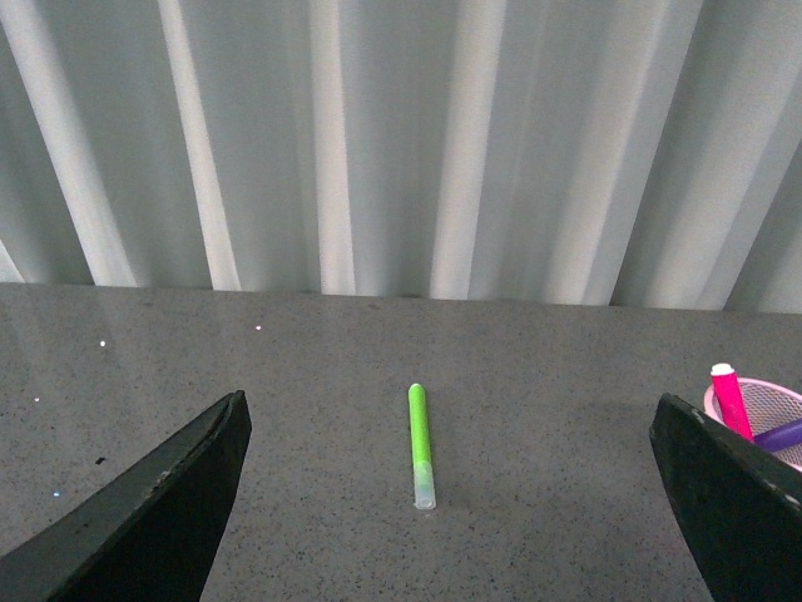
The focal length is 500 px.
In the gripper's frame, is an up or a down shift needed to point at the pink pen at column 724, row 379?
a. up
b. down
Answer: b
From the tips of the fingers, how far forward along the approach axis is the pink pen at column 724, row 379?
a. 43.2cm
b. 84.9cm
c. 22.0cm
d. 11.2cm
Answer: c
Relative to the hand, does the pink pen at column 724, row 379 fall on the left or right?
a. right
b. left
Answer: a
